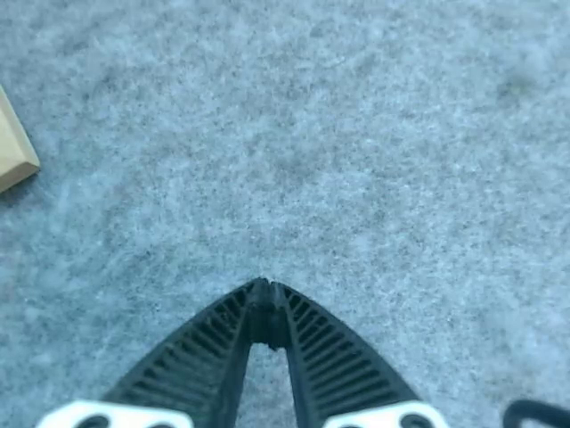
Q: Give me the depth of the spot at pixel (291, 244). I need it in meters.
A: 0.137 m, roughly.
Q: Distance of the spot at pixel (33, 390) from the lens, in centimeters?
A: The depth is 13.2 cm.
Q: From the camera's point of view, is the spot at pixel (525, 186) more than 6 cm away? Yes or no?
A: Yes.
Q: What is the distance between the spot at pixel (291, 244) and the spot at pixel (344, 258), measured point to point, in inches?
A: About 0.7 in.
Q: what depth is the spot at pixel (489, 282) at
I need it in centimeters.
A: Roughly 13.2 cm.
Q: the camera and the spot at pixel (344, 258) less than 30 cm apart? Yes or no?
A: Yes.
